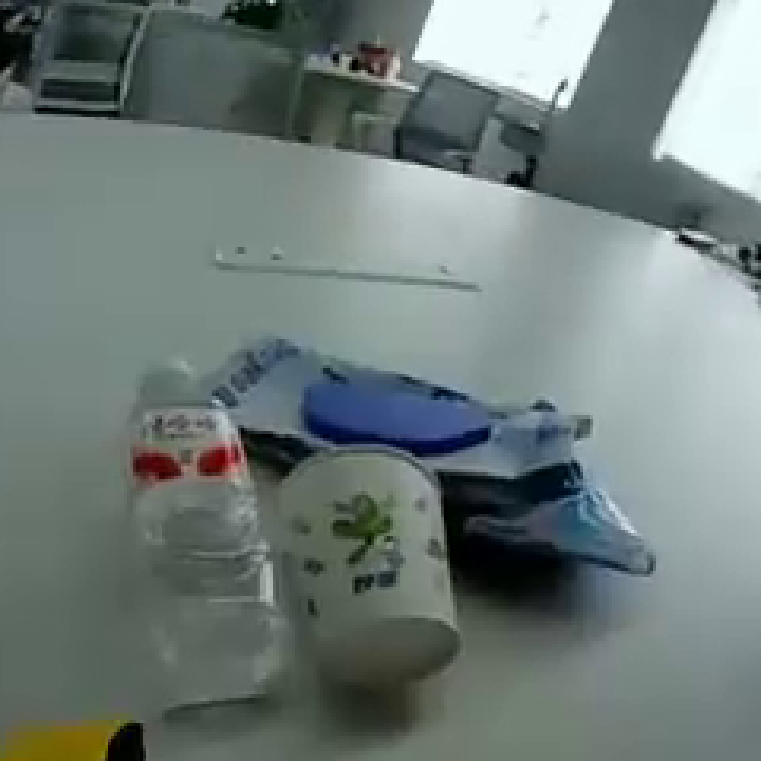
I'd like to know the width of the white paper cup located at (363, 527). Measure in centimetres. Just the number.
5.8
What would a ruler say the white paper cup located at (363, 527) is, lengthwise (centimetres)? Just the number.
9.7
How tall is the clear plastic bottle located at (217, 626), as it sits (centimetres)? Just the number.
5.6
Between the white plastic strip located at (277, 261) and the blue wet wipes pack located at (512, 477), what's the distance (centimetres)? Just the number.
38.4
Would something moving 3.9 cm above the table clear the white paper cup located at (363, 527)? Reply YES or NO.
NO.
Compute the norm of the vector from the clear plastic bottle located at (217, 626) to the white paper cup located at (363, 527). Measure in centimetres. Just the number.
6.6
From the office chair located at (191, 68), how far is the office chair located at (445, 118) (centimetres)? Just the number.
184.8
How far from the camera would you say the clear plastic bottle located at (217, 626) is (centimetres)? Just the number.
21.3
